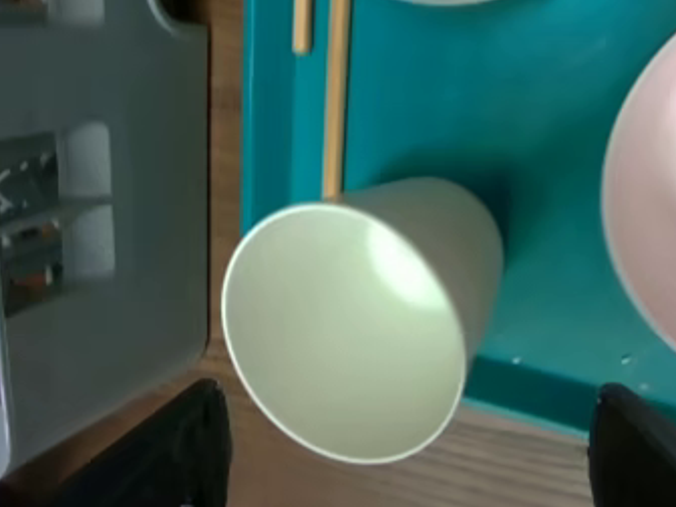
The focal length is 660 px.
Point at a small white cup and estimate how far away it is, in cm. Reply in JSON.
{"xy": [365, 270], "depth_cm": 24.4}
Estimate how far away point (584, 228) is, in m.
0.236
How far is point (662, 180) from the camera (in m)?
0.204
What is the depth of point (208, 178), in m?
0.296
